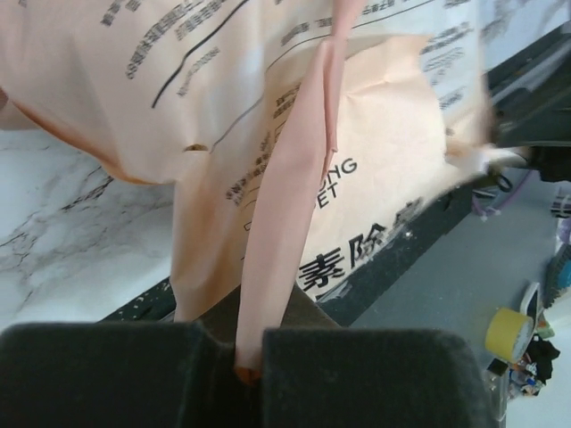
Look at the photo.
- Depth estimate for the surface at (505, 127), please.
- 21.4 centimeters
- How far away does the surface at (85, 113) sit from the point where this was shot?
- 12.9 centimeters
- Find the depth of the surface at (362, 15).
- 14.0 centimeters
- Where along the depth axis is the surface at (74, 88), counting from the camera?
- 12.3 centimeters
- Tell me if the surface at (163, 37) is nearer to the camera than 5.7 centimeters. Write 1 for yes and 0 for no.
- 0
